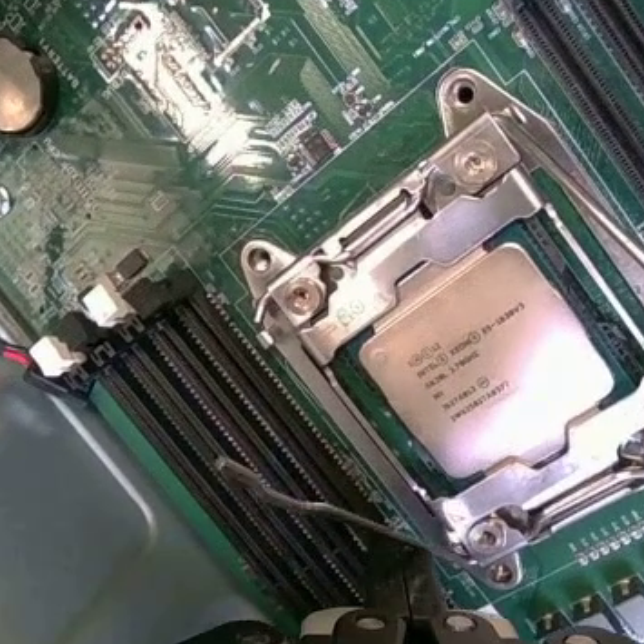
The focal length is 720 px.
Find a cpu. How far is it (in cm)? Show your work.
Pixel: (490, 378)
Endpoints: (424, 290), (557, 449)
Size in the image = √((557 - 424)² + (449 - 290)²) = 207 px
Real size ≈ 4.5 cm
Depth = focal length · real size / size in the image = 720 · 4.5 / 207 = 15.7 cm
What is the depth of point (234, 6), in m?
0.148
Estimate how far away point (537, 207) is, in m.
0.138
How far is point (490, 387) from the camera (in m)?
0.153
